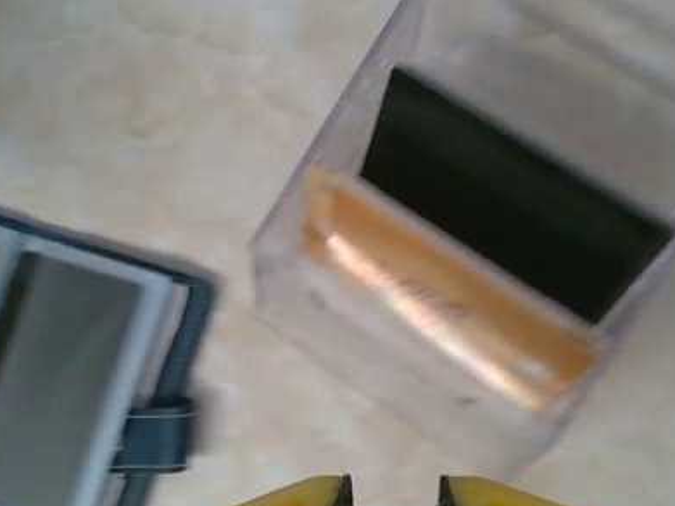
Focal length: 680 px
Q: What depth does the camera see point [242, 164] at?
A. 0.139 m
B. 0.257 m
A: B.
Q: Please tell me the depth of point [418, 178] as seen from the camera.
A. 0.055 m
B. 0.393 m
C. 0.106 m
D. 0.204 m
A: D.
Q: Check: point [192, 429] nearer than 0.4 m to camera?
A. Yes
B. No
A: A.
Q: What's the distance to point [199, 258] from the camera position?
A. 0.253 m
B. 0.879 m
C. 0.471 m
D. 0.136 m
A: A.
